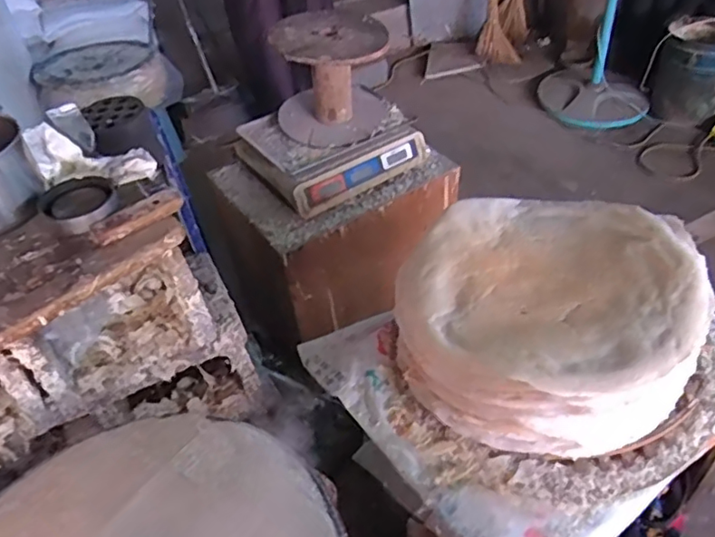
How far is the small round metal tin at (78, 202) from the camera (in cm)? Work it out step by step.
Endpoints: (38, 205), (118, 205)
Actual size ≈ 8.6 cm
Size in pixels = 118 - 38 = 80 px
Focal length ≈ 580 px
Depth = focal length · actual size / size in pixels = 580 · 8.6 / 80 = 62.4 cm
